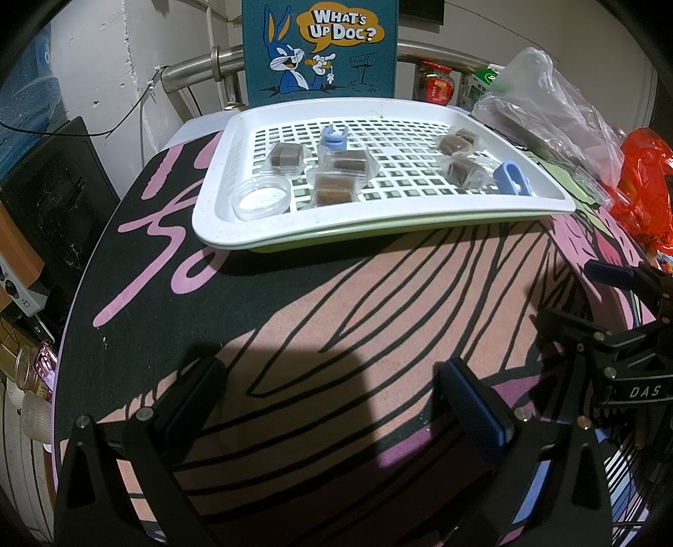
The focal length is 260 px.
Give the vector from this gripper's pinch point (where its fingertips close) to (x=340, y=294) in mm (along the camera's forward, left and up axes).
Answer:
(8, -4, 29)

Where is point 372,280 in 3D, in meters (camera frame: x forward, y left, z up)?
(0.145, -0.022, 0.002)

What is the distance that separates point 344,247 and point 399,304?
5.1cm

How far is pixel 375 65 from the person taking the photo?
1.055 feet

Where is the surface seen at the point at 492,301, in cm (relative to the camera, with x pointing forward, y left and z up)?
(13.5, -9.6, -1.0)

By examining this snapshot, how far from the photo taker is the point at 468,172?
174 millimetres

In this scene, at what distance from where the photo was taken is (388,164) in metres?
0.204

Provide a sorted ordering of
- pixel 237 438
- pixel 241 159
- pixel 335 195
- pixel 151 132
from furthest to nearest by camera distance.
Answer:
pixel 151 132
pixel 241 159
pixel 335 195
pixel 237 438

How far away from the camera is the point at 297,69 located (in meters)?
0.313

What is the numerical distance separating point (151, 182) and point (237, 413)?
0.272m

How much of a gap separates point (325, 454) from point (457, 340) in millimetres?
85

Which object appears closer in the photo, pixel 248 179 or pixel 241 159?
pixel 248 179

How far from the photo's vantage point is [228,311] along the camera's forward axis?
0.433 ft

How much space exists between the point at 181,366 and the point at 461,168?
237 millimetres

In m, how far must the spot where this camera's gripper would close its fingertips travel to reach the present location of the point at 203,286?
0.085

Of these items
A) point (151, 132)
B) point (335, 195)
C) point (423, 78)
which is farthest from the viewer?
point (423, 78)

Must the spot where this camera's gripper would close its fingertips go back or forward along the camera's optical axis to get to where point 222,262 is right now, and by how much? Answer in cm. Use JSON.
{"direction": "forward", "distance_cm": 2.2}

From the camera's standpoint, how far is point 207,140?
276 millimetres

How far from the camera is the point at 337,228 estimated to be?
0.121m

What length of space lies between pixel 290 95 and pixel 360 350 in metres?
0.422

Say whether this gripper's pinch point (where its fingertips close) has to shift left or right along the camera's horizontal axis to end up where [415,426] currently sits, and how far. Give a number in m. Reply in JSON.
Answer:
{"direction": "right", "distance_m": 0.036}

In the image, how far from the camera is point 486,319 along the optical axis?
0.128m

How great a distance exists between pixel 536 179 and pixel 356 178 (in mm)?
204

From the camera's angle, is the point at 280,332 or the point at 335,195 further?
the point at 335,195

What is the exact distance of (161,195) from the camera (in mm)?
207

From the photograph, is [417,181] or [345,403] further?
[417,181]

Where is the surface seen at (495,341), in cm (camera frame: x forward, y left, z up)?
(11.9, -8.9, -3.1)
